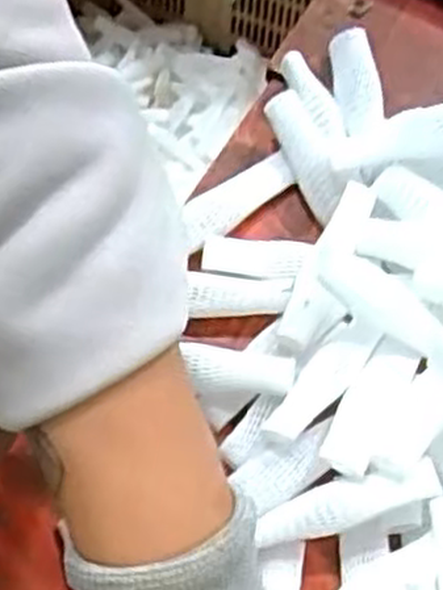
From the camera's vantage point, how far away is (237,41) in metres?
1.36

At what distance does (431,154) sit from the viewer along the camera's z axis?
0.47 m

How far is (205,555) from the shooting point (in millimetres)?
249

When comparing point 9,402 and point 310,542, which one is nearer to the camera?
point 9,402

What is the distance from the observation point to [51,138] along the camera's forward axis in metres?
0.25

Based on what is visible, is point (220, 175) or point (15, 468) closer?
point (15, 468)

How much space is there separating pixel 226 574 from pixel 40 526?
0.604 feet

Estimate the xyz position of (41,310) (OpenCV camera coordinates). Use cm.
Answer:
(-4.8, 0.4, 24.6)

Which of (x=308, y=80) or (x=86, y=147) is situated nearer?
(x=86, y=147)

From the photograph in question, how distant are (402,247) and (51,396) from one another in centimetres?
24.8

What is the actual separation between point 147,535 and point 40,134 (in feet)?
0.37

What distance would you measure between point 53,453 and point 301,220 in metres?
0.27

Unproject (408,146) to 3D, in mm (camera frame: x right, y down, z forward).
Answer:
(93, -73, 468)

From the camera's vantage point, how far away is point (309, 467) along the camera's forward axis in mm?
403

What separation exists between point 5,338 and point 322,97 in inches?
11.92

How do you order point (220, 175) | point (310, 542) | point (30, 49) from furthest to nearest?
point (220, 175) > point (310, 542) > point (30, 49)

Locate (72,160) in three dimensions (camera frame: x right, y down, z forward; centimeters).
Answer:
(-4.0, -3.6, 25.3)

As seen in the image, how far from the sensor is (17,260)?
24.8 cm

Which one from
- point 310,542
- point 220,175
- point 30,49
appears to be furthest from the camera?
point 220,175

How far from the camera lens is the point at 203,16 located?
135.8 cm

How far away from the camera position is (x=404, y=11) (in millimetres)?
541

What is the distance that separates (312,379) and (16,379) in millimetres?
210

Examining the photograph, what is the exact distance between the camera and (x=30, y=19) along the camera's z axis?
0.842ft
